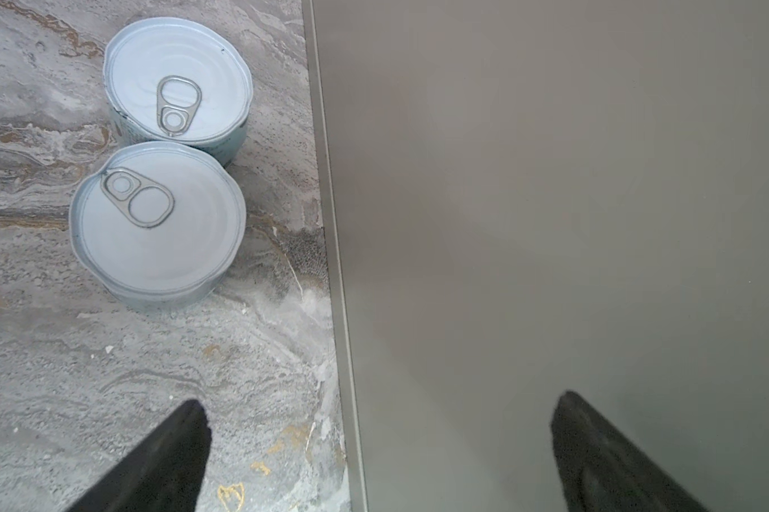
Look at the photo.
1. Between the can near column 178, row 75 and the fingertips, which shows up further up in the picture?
The can near column 178, row 75.
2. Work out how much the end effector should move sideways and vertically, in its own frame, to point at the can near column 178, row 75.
11.0 centimeters left; 5.1 centimeters up.
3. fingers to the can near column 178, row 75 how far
About 20.0 centimeters.
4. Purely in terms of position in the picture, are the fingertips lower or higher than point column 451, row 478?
Higher.
